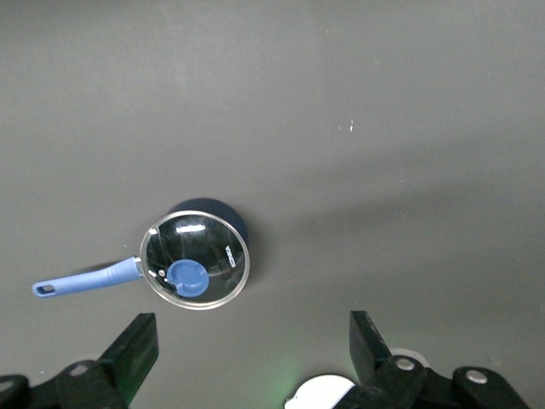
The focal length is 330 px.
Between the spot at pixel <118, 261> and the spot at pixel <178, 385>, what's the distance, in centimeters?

The distance is about 30.6 cm.

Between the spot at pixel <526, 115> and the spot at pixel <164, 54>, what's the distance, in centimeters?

The distance is about 57.7 cm.

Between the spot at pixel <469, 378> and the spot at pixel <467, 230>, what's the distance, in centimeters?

The distance is about 57.2 cm.

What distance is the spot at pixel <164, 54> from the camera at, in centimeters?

The spot at pixel <164, 54> sits about 49.5 cm away.

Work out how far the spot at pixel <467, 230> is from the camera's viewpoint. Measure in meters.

It's about 0.589 m away.

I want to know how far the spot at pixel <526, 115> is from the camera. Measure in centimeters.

The camera is 52.4 cm from the spot at pixel <526, 115>.

